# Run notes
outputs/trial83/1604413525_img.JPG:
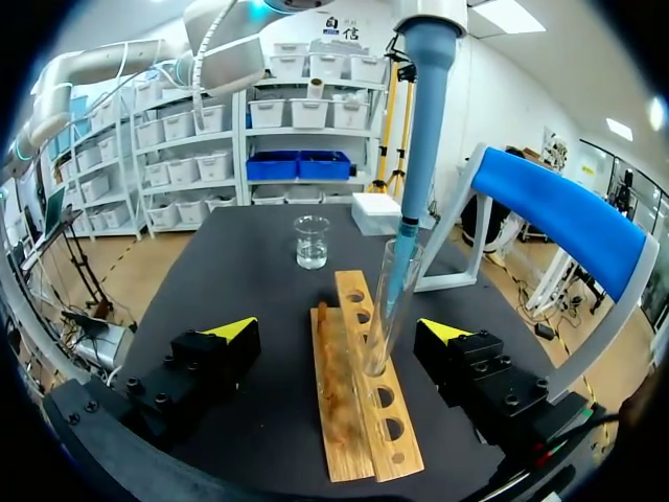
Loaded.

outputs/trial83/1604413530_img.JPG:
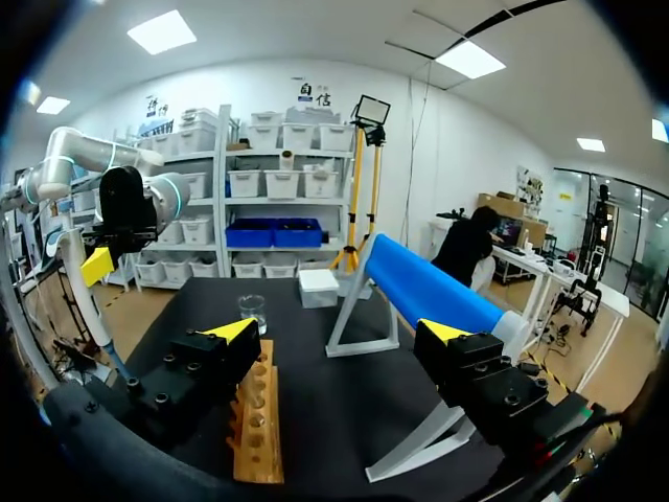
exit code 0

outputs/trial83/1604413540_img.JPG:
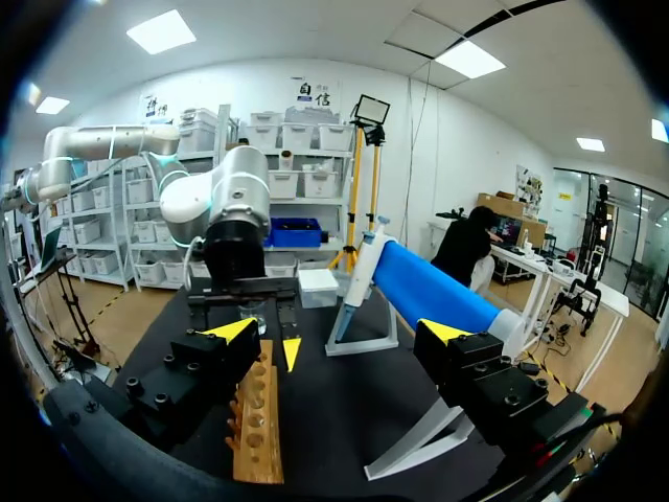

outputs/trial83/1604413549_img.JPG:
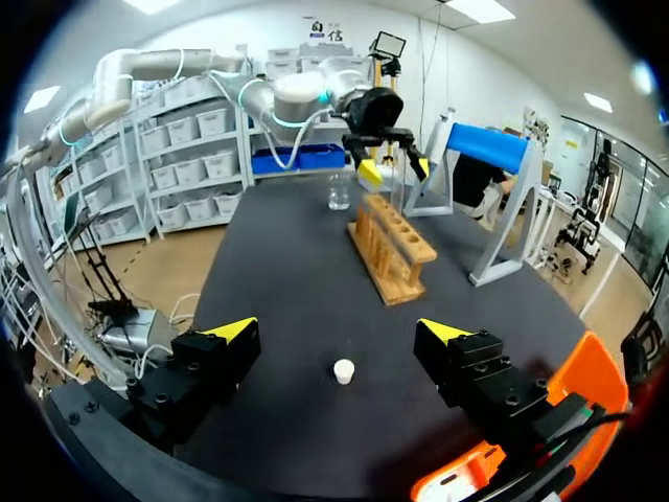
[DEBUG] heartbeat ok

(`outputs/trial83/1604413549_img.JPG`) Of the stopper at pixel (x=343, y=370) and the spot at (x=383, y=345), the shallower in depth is the stopper at pixel (x=343, y=370).
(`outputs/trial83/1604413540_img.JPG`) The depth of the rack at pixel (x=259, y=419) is 0.2 m.
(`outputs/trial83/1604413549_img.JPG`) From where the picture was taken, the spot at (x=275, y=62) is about 1.4 m away.
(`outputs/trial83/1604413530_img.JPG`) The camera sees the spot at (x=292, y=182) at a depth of 1.7 m.
